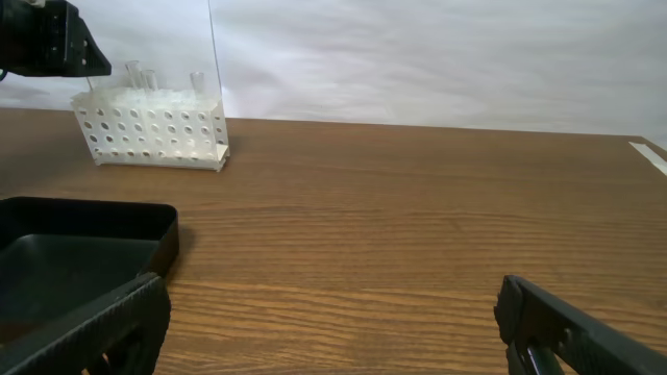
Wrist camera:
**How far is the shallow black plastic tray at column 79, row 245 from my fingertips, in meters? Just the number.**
0.352

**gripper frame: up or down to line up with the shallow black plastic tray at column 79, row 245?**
down

